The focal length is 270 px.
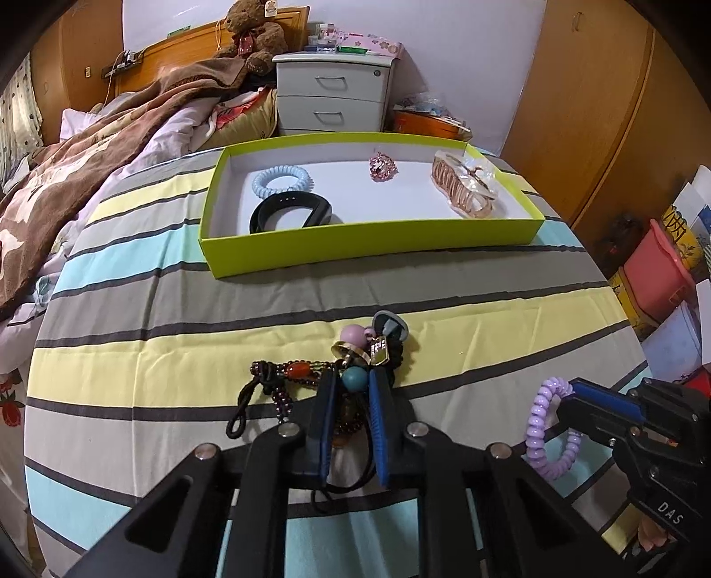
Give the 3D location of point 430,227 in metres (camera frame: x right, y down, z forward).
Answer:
(0.052, -0.052, 0.170)

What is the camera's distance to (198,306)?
5.95 inches

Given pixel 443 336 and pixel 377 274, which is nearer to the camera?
pixel 443 336

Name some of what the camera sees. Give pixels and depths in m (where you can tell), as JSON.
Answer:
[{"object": "blue coil tie", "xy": [283, 180]}, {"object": "black band", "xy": [291, 213]}, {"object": "pink brooch", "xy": [382, 167], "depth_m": 0.251}, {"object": "white bedside cabinet", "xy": [331, 95], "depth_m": 0.722}, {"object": "green box", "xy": [369, 249], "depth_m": 0.177}, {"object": "brown blanket", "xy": [89, 155]}]

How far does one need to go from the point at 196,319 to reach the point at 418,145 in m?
0.279

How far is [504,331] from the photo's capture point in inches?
6.34

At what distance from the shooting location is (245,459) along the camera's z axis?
0.066m

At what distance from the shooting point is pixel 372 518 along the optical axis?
0.097m

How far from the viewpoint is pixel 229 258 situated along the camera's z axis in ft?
0.499

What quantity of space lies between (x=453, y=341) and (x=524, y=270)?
0.356 ft

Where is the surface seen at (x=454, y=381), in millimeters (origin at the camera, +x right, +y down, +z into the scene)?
(57, 42, 140)

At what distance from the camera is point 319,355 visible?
0.143 metres

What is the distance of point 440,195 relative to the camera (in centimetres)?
23.9

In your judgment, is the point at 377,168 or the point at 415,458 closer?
the point at 415,458

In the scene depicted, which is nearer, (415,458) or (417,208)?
(415,458)

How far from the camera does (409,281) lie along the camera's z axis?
0.578 ft

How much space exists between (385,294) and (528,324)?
0.353ft

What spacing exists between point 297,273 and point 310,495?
12.9 centimetres
